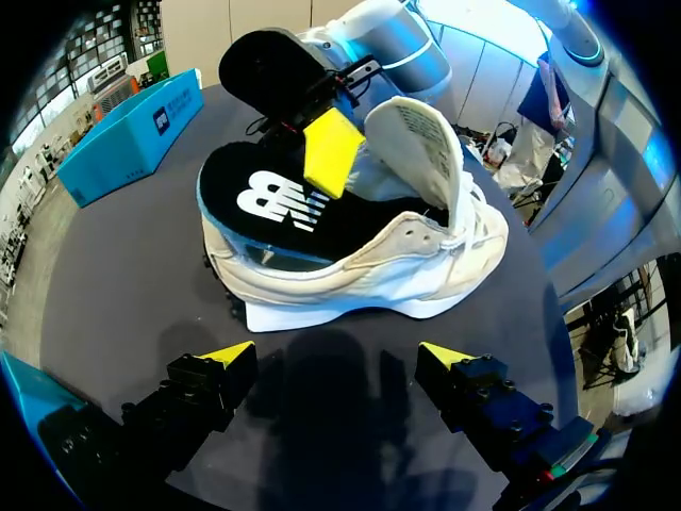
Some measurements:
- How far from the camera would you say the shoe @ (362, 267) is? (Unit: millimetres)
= 121
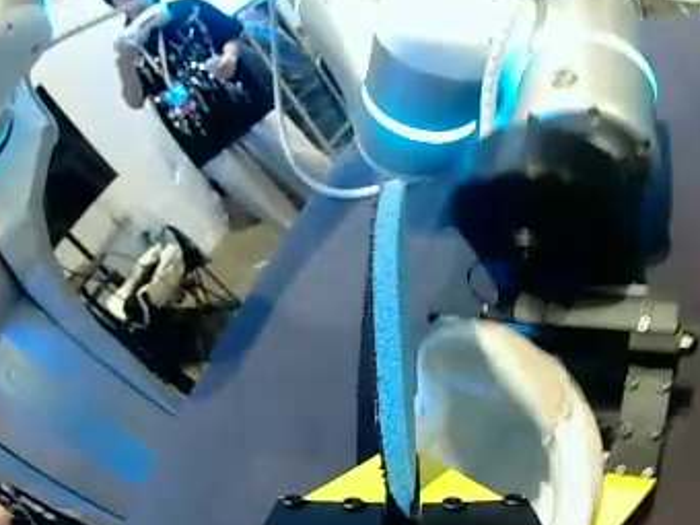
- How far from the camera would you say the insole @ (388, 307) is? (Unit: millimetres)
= 93
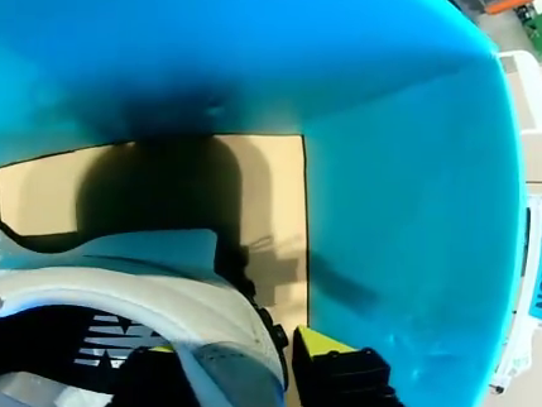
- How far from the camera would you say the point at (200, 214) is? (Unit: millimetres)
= 152
